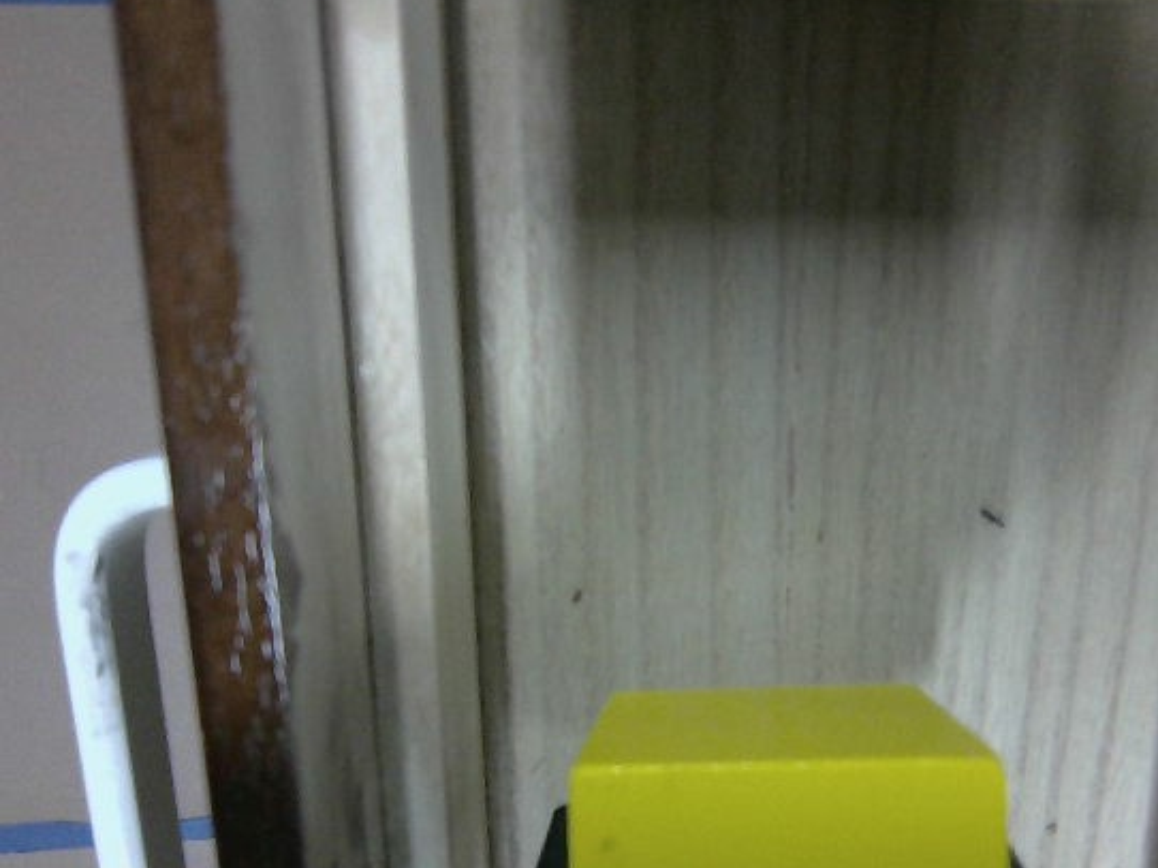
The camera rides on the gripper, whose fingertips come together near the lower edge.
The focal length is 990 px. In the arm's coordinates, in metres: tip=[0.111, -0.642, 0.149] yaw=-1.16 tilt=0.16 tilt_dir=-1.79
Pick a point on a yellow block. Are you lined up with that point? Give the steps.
Yellow block: pixel (785, 847)
Where the gripper would land: (736, 773)
Offset right in the image ≈ -0.005 m, after correcting for the viewing angle (in raw pixels, the point is right of the landing spot)
Offset up in the image ≈ 0.025 m, after correcting for the viewing angle (in raw pixels, the point is below the landing spot)
Image right, in the arm's axes = (cos(yaw), sin(yaw)) = (cos(-1.16), sin(-1.16)) = (0.399, -0.917)
Image up, in the arm's axes = (-sin(yaw), cos(yaw)) = (0.917, 0.399)
Move = offset right × image right + offset up × image up = -0.005 × (0.399, -0.917) + 0.025 × (0.917, 0.399) = (0.021, 0.015) m
New position = tip + move = (0.111, -0.642) + (0.021, 0.015) = (0.132, -0.627) m
Length of the move = √(0.021² + 0.015²) = 0.026 m
Lined up (within 0.02 m)? 0.026 ≥ 0.02, so no
